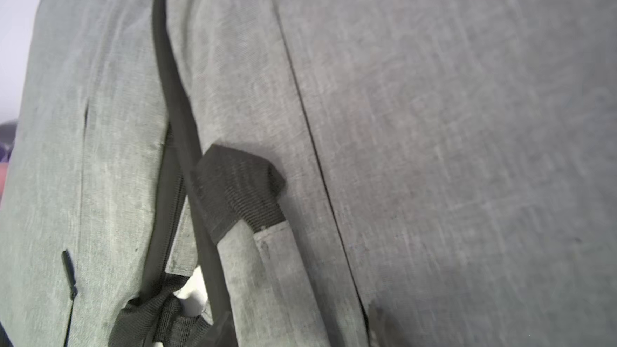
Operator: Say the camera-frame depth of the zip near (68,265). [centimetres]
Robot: Roughly 19.1 centimeters.
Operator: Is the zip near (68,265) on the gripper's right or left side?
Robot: Going by the photo, left.
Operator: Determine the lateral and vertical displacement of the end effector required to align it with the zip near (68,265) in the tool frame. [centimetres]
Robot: Go 18.9 centimeters left and 4.7 centimeters down.
